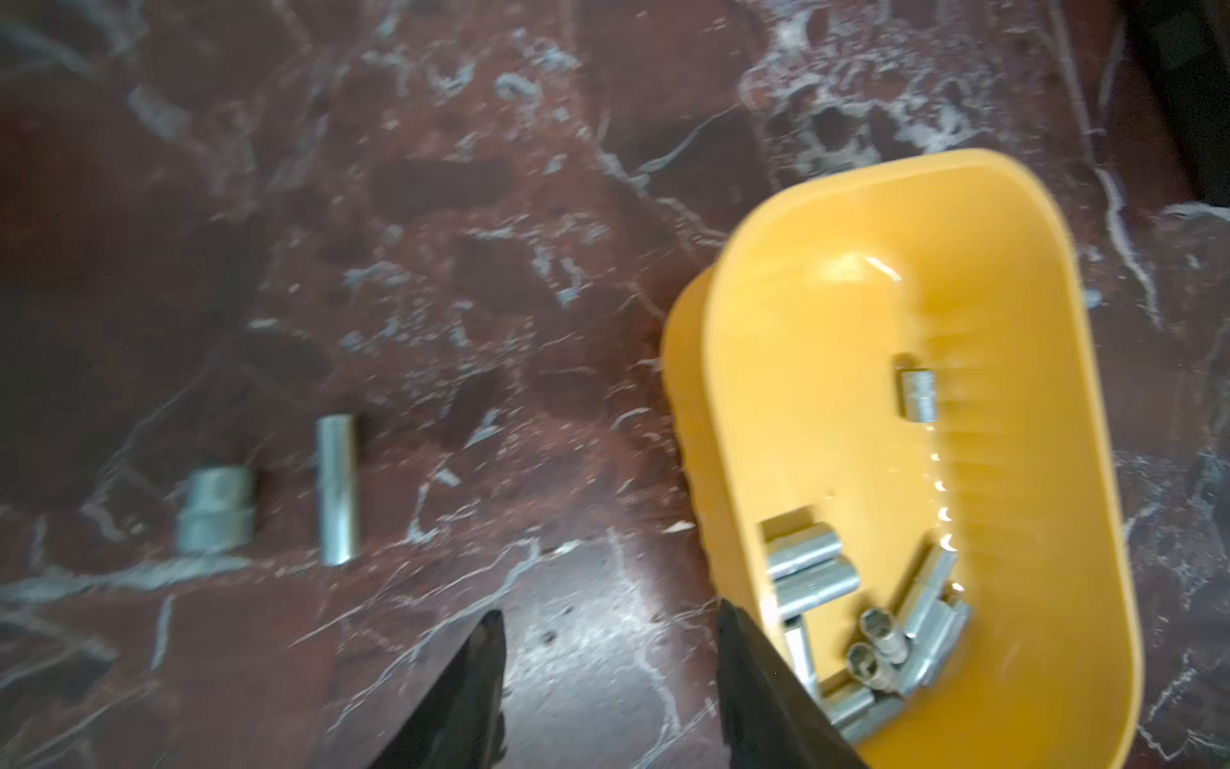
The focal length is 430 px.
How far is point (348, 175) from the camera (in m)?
0.156
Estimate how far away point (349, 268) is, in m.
0.156
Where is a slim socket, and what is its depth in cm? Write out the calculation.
Location: (924, 594)
Edge pixels: (904, 632), (947, 549)
Span in the image = √((947 − 904)² + (632 − 549)²) = 93 px
Physical span ≈ 4.5 cm
Distance = focal length × physical span / span in the image = 430 × 4.5 / 93 = 20.8 cm
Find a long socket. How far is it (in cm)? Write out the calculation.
Location: (335, 428)
Edge pixels: (335, 415), (340, 564)
Span in the image = √((340 − 335)² + (564 − 415)²) = 149 px
Physical span ≈ 4.7 cm
Distance = focal length × physical span / span in the image = 430 × 4.7 / 149 = 13.6 cm
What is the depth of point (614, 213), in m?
0.184
